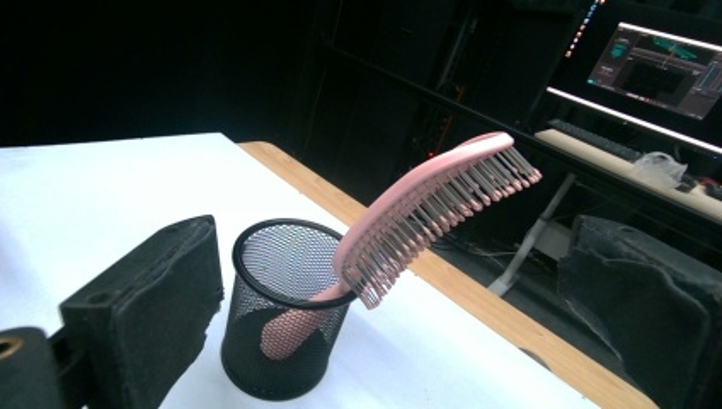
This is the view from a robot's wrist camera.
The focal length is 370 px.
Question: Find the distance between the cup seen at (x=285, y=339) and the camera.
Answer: around 230 millimetres

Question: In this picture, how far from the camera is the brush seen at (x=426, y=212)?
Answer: around 172 millimetres

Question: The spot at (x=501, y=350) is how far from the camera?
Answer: around 373 millimetres

